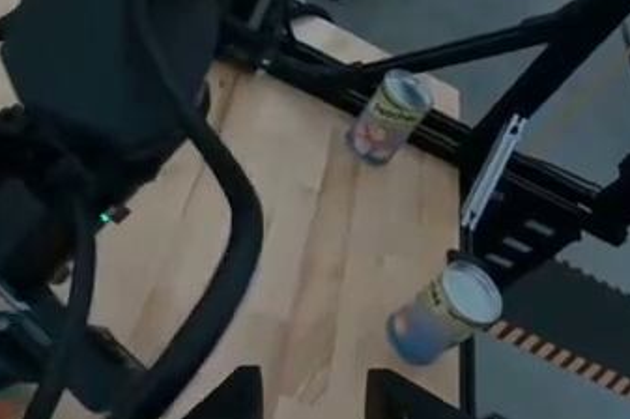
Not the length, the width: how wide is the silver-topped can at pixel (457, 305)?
approximately 2.5 inches
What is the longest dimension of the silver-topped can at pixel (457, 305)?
approximately 4.6 inches
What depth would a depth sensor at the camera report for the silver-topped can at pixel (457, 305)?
approximately 22.3 inches
